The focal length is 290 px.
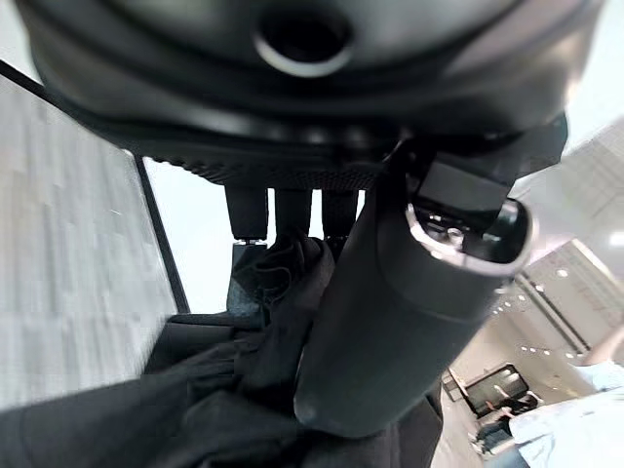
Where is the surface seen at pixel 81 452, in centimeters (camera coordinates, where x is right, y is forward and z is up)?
(-7.3, 8.7, -6.2)

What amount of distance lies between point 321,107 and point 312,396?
7.3 centimetres

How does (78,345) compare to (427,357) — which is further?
(78,345)

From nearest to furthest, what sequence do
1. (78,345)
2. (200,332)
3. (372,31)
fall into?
(372,31), (200,332), (78,345)

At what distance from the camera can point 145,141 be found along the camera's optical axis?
0.060 metres

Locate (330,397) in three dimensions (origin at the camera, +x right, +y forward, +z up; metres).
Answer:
(0.001, 0.080, -0.041)

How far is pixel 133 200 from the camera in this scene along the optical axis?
1189 millimetres

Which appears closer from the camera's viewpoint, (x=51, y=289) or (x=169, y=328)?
(x=169, y=328)

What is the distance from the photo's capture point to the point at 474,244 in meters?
0.061

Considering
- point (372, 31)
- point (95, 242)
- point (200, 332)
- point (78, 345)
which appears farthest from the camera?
point (95, 242)

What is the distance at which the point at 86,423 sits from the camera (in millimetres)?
90

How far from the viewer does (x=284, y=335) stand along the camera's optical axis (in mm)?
91

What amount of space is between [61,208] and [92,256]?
183 millimetres

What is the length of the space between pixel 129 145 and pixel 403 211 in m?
0.058

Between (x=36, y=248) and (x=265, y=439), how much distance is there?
3.315 feet

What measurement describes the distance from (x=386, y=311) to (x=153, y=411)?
0.077m

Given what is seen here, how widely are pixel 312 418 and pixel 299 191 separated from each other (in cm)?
9.0

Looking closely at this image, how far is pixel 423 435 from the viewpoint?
11.6cm

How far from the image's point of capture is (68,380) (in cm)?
64.8

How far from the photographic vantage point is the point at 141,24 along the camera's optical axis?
4.2cm

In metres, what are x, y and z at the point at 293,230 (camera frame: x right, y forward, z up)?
(-0.015, 0.136, 0.007)

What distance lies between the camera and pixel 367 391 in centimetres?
7.7

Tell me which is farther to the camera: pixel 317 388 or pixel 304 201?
pixel 304 201
